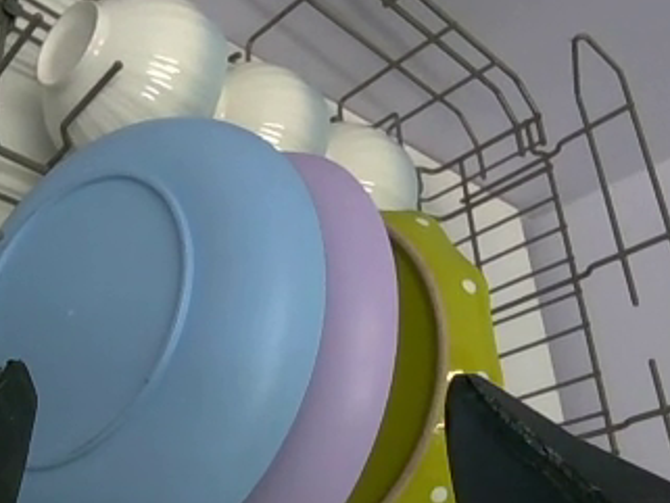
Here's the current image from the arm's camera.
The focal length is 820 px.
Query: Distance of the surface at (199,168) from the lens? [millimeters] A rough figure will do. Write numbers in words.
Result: three hundred five millimetres
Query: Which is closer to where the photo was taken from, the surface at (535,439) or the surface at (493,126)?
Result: the surface at (535,439)
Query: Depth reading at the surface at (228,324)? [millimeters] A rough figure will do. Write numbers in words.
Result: two hundred sixty-seven millimetres
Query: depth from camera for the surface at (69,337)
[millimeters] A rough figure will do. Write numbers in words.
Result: two hundred ninety-seven millimetres
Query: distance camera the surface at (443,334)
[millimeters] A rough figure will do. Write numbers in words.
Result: three hundred thirty-three millimetres
